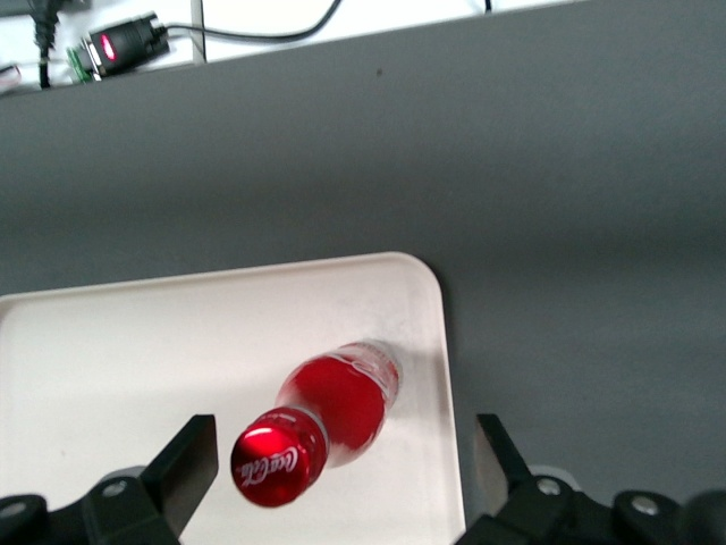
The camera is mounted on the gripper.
**Give me the range from the camera to the bottle. In centimetres, please. Return JSON.**
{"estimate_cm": 18.7}

**Where in the image can you see the tray? Return JSON.**
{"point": [146, 351]}

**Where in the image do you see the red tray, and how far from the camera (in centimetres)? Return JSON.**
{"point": null, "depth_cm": null}

**Straight-line distance, pixel (307, 87) to pixel (585, 130)? In centimetres, please. Return JSON.**
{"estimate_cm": 21.0}

